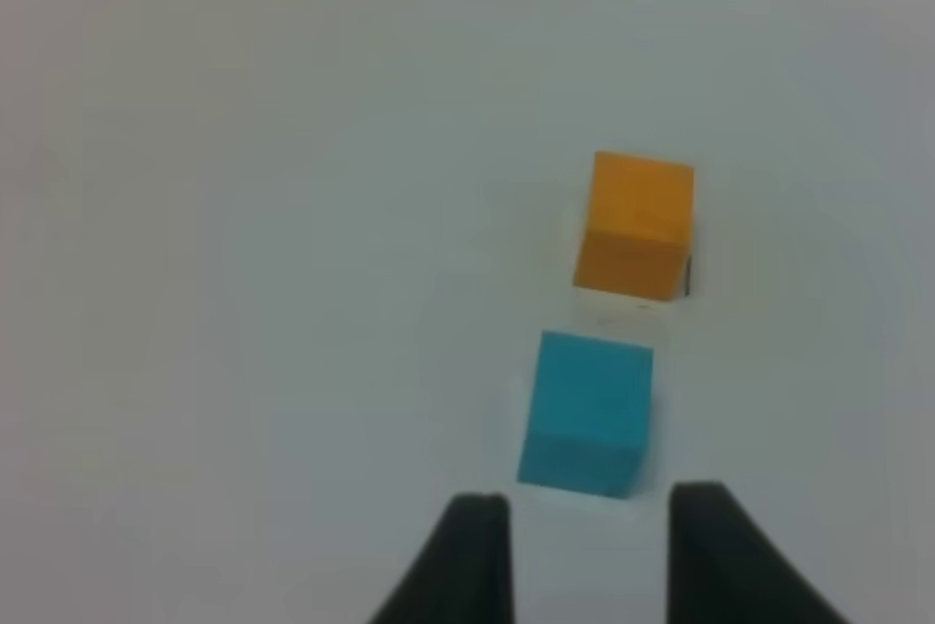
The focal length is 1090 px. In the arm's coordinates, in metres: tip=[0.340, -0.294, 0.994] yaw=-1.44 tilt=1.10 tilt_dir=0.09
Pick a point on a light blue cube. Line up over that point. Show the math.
Light blue cube: at (585, 413)
Spot straight below the gripper: below the picture
Error right in the picture ≈ 0.035 m
Error up in the picture ≈ 0.141 m
Picture right, in the arm's axes = (cos(yaw), sin(yaw)) = (cos(-1.44), sin(-1.44)) = (0.130, -0.991)
Picture up, in the arm's axes = (-sin(yaw), cos(yaw)) = (0.991, 0.130)
Move = error right · picture right + error up · picture up = 0.035 · (0.130, -0.991) + 0.141 · (0.991, 0.130) = (0.144, -0.016) m
Target = tip + move = (0.340, -0.294) + (0.144, -0.016) = (0.484, -0.310) m
Length of the move = √(0.144² + (-0.016)²) = 0.145 m
Already lined up (within 0.02 m)? 0.145 ≥ 0.02, so no
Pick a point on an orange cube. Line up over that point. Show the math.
Orange cube: at (637, 226)
Spot straight below the gripper: below the picture
Error right in the picture ≈ 0.056 m
Error up in the picture ≈ 0.221 m
Picture right, in the arm's axes = (cos(yaw), sin(yaw)) = (cos(-1.44), sin(-1.44)) = (0.130, -0.991)
Picture up, in the arm's axes = (-sin(yaw), cos(yaw)) = (0.991, 0.130)
Move = error right · picture right + error up · picture up = 0.056 · (0.130, -0.991) + 0.221 · (0.991, 0.130) = (0.226, -0.027) m
Target = tip + move = (0.340, -0.294) + (0.226, -0.027) = (0.566, -0.321) m
Length of the move = √(0.226² + (-0.027)²) = 0.228 m
Already lined up (within 0.02 m)? 0.228 ≥ 0.02, so no
